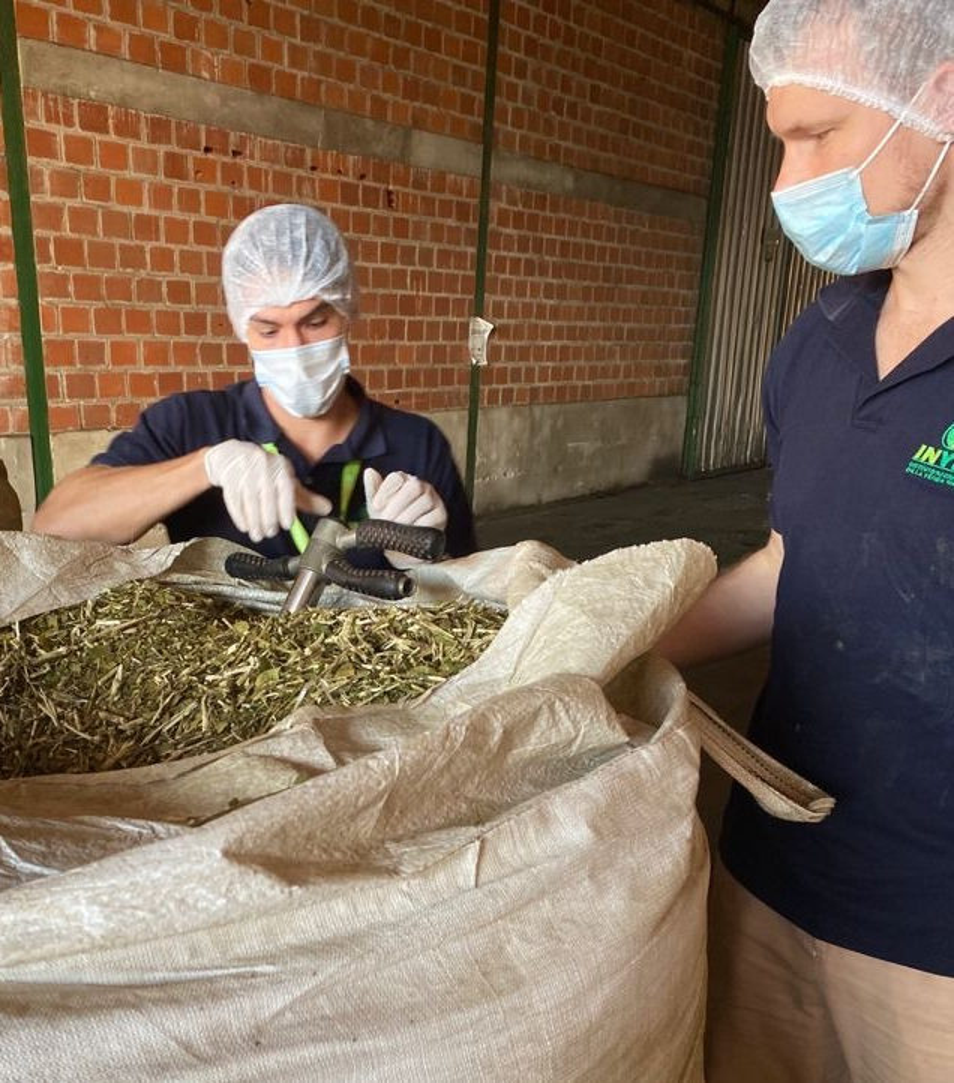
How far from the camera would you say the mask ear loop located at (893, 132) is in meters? About 1.3 m
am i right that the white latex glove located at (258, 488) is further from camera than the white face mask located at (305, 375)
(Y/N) N
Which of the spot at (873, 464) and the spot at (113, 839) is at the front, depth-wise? The spot at (113, 839)
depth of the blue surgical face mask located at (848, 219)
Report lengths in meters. About 1.4 m
